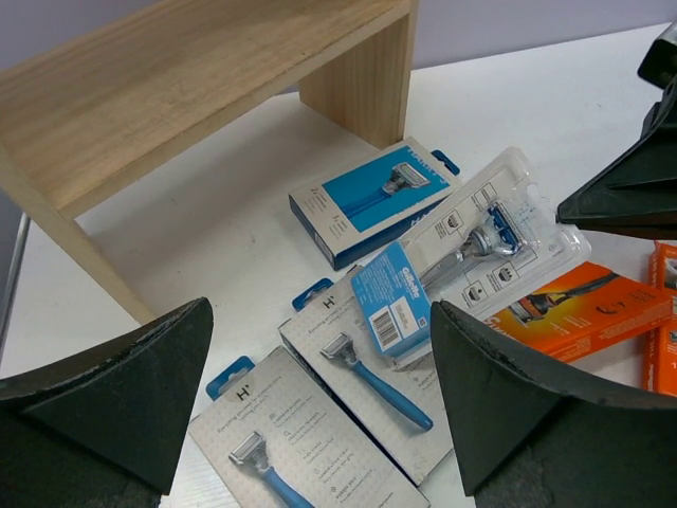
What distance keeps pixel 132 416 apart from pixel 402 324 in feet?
0.90

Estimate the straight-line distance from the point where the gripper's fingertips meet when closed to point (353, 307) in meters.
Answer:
0.28

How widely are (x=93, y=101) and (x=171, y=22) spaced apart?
4.92 inches

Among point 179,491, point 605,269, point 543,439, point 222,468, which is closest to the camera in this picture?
point 543,439

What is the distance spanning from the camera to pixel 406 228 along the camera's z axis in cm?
50.4

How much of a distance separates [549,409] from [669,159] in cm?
28.1

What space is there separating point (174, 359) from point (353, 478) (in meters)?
0.28

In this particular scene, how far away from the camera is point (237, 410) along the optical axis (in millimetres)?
372

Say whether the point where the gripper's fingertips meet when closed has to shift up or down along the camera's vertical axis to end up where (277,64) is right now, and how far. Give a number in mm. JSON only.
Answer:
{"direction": "up", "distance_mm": 184}

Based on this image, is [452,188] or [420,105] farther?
[420,105]

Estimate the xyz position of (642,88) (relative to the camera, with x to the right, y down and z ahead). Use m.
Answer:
(0.485, -0.269, 0.651)

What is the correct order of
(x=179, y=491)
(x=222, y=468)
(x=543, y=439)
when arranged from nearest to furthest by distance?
1. (x=543, y=439)
2. (x=222, y=468)
3. (x=179, y=491)

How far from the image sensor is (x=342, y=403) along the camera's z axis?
0.38m

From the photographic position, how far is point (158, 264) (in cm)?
50.4

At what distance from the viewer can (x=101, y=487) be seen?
80mm

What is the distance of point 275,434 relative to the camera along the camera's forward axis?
1.176 ft

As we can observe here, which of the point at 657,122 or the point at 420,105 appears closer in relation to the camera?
the point at 657,122

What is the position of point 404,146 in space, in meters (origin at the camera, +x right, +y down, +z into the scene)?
(0.091, -0.149, 0.553)

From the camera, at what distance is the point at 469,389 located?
10.7 cm

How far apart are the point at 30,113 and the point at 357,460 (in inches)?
15.29

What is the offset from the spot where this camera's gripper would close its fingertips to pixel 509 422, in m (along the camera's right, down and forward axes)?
(0.040, 0.016, -0.067)

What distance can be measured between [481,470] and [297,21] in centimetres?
40.9

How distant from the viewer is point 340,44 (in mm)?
376

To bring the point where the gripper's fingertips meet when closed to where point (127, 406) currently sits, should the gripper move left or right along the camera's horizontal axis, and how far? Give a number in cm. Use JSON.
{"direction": "left", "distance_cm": 4.0}

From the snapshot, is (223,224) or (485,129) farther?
(485,129)

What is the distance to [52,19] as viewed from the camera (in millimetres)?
528

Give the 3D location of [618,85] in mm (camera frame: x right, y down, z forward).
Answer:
(451, -277, 656)
